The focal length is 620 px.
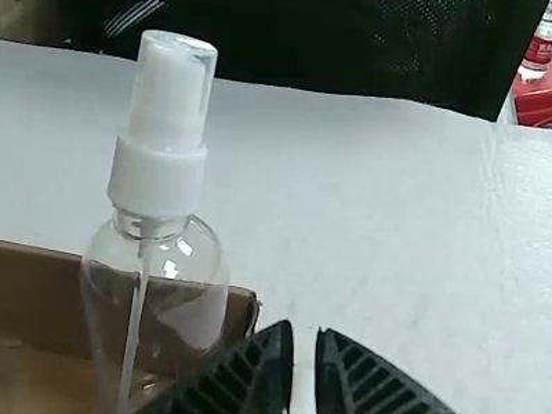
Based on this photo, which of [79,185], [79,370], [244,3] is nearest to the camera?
[79,370]

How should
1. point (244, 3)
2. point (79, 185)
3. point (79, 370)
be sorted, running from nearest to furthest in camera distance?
point (79, 370) < point (79, 185) < point (244, 3)

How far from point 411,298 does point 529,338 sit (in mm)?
58

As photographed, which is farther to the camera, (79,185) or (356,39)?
(356,39)

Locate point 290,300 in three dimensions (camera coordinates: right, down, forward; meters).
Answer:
(0.007, 0.043, 0.286)

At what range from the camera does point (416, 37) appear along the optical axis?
1.768ft

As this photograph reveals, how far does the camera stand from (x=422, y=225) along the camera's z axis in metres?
0.340

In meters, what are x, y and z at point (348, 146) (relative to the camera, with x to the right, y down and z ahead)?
(0.046, -0.038, 0.399)

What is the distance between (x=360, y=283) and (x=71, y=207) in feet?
0.492

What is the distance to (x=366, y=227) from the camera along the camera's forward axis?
0.335m

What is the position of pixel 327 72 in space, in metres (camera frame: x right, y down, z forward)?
(0.047, -0.120, 0.562)

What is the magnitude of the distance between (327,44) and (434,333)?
332 millimetres

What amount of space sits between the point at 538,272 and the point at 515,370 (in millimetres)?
73

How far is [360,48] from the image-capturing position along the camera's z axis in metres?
0.547

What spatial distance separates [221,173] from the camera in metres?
0.362

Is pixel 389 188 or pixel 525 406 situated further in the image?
pixel 389 188

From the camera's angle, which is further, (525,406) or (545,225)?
(545,225)

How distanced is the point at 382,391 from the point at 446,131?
34.6 cm

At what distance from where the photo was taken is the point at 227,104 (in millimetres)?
425

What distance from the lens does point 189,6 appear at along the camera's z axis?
527 millimetres

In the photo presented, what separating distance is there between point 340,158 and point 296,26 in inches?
7.55

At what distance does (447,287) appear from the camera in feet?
0.993

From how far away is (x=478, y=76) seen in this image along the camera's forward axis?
565 millimetres
